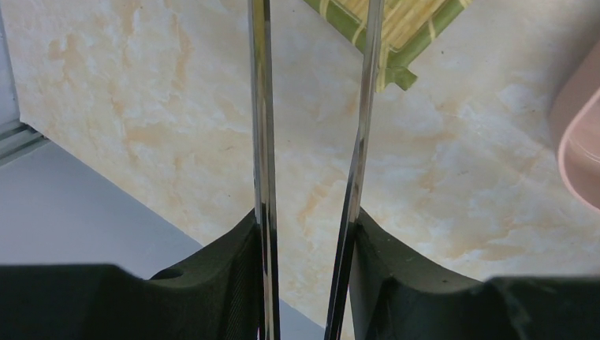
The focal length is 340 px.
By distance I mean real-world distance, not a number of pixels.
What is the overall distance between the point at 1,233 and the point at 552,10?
49.8 centimetres

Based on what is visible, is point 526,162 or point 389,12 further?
point 526,162

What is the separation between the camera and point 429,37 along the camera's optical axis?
6.23 inches

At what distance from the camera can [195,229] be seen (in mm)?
370

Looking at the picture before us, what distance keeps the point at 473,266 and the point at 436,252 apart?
0.089 ft

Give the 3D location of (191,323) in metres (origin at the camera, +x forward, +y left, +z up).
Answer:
(0.053, 0.017, -0.024)

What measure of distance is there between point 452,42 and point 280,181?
0.16 metres

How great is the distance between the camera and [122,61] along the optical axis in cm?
28.0

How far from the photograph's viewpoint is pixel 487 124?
0.19 meters

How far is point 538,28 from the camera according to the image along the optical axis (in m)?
0.16

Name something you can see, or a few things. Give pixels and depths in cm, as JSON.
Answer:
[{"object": "enclosure wall", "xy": [47, 214], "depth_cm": 39.1}]

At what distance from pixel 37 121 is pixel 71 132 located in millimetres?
51

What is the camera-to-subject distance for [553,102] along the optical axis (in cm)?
17.1

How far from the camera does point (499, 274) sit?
0.24 m

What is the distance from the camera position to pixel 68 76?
0.32 metres

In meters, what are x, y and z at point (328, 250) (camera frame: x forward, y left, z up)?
(0.302, -0.025, -0.071)

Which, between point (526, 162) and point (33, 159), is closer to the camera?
point (526, 162)

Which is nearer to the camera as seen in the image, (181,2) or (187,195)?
(181,2)
